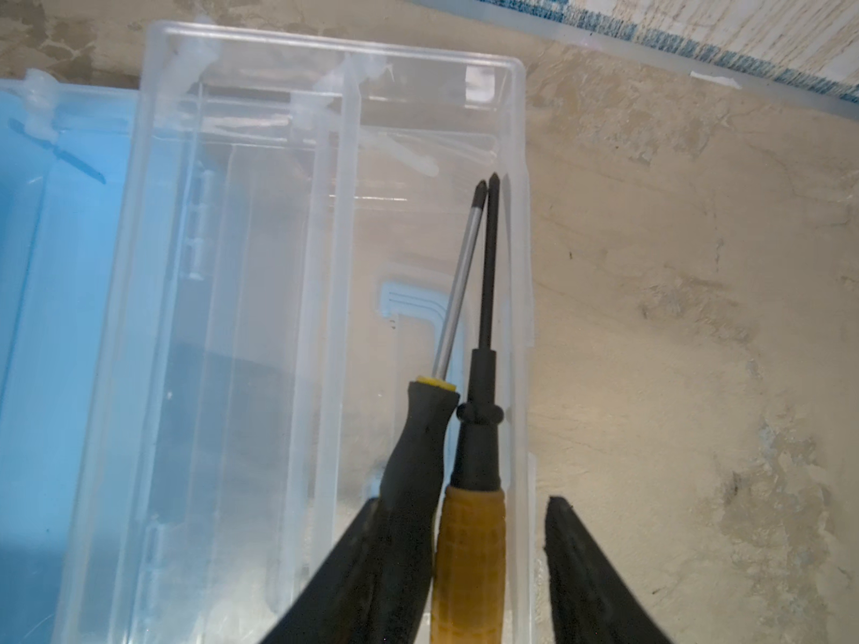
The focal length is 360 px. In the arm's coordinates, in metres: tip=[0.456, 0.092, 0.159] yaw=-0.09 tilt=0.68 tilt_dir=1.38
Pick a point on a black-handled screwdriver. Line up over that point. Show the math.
Black-handled screwdriver: pixel (414, 446)
Going straight down, the gripper lands at: (458, 508)
Error right in the picture ≈ -0.015 m
Error up in the picture ≈ 0.017 m
Picture right, in the arm's axes = (cos(yaw), sin(yaw)) = (cos(-0.09), sin(-0.09)) = (0.996, -0.090)
Picture up, in the arm's axes = (-sin(yaw), cos(yaw)) = (0.090, 0.996)
Move = error right × picture right + error up × picture up = -0.015 × (0.996, -0.090) + 0.017 × (0.090, 0.996) = (-0.013, 0.018) m
New position = tip + move = (0.456, 0.092) + (-0.013, 0.018) = (0.443, 0.110) m
Distance to move = √((-0.013)² + 0.018²) = 0.022 m
Already lined up (within 0.02 m)? 0.022 ≥ 0.02, so no
